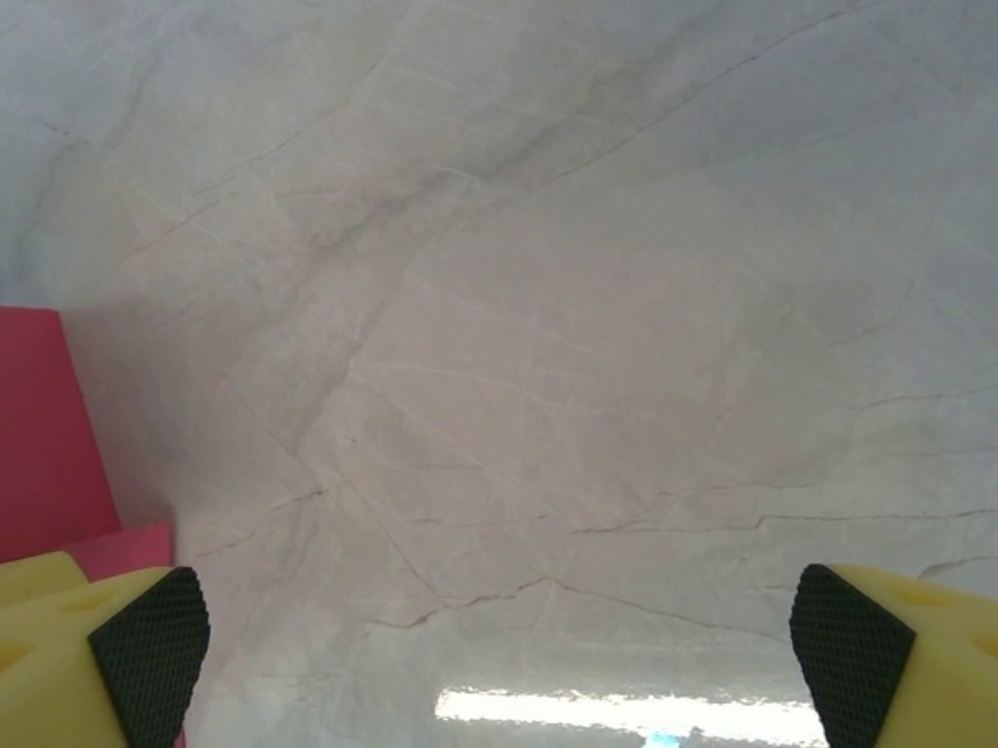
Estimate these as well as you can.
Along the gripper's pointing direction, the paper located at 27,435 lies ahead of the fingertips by 14.0 cm.
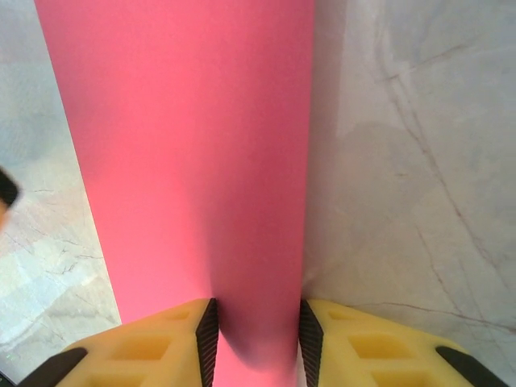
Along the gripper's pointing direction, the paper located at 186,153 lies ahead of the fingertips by 1.4 cm.
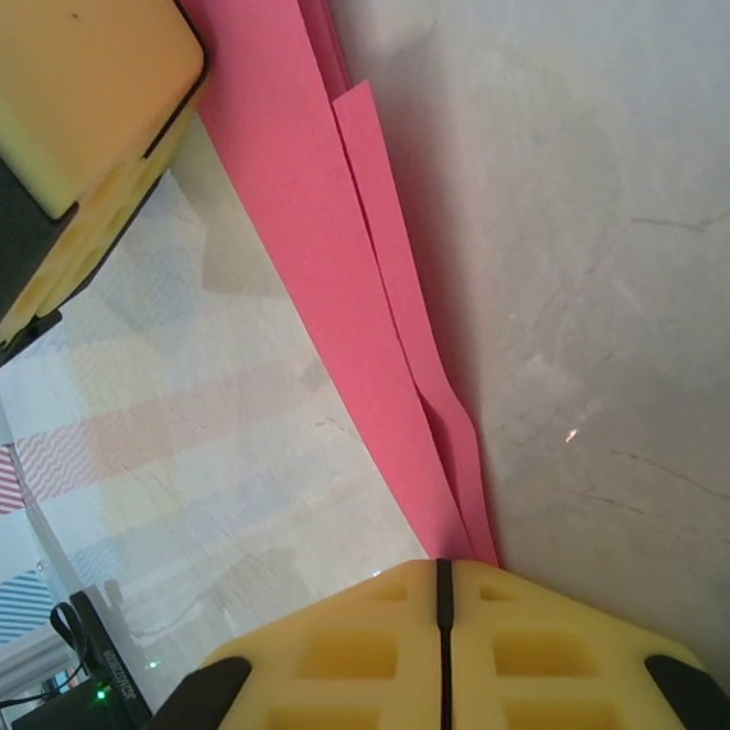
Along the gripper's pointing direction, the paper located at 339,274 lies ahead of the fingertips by 2.2 cm.
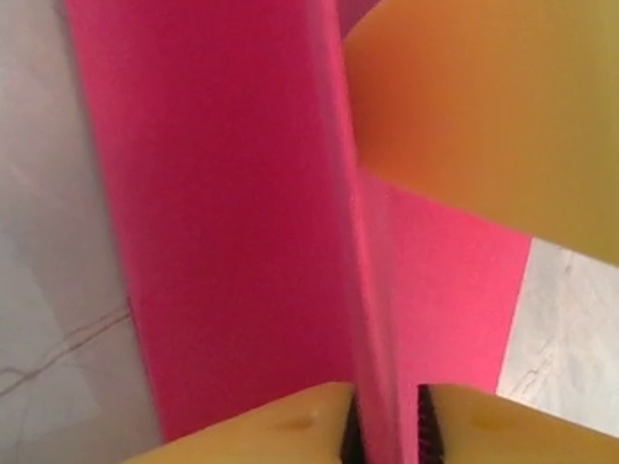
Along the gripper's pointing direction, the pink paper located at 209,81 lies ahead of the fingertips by 2.2 cm.
